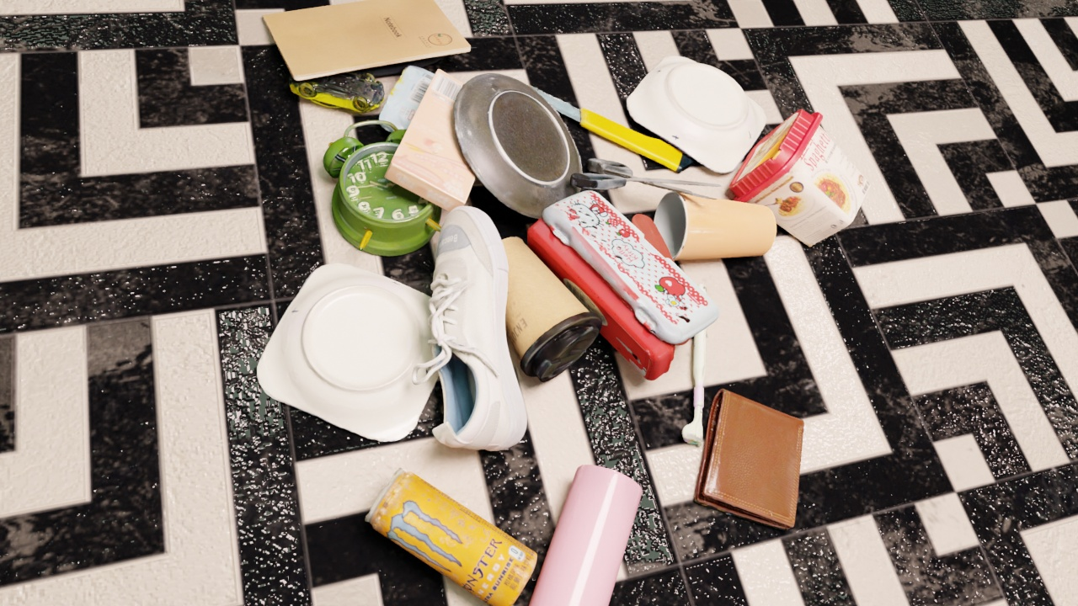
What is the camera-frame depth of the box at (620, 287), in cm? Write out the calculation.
Edge pixels: (547, 206), (684, 343)
True size parallel to the image plane: about 19.7 cm
Apparent size = sqrt((684 - 547)^2 + (343 - 206)^2) = 194 px
Focal length: about 770 px
Distance = focal length * true size / apparent size = 770 * 19.7 / 194 = 78.2 cm
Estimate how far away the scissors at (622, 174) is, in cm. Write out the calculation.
Edge pixels: (572, 175), (720, 185)
True size parallel to the image plane: about 16.6 cm
Apparent size = sqrt((720 - 572)^2 + (185 - 175)^2) = 148 px
Distance = focal length * true size / apparent size = 770 * 16.6 / 148 = 86.4 cm
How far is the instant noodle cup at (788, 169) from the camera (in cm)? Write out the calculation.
Edge pixels: (748, 151), (855, 218)
True size parallel to the image plane: about 15.0 cm
Apparent size = sqrt((855 - 748)^2 + (218 - 151)^2) = 126 px
Distance = focal length * true size / apparent size = 770 * 15.0 / 126 = 91.7 cm
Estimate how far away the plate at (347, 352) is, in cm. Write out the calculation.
Edge pixels: (281, 317), (435, 383)
True size parallel to the image plane: about 16.2 cm
Apparent size = sqrt((435 - 281)^2 + (383 - 317)^2) = 168 px
Distance = focal length * true size / apparent size = 770 * 16.2 / 168 = 74.2 cm
